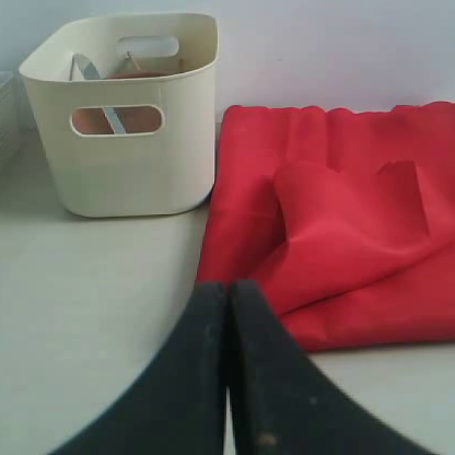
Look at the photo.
Prompt: Horizontally speaking, does the basket @ column 159, row 171 need to move left or right to be in the middle of the image?
Response: right

Prompt: if the fingers only open to 0.07m, is the basket @ column 159, row 171 too wide for them? Answer yes or no.
Response: yes

Prompt: Relative to the basket @ column 159, row 171, which way is the red cloth @ column 404, row 224 in the photo: right or left?
Response: right

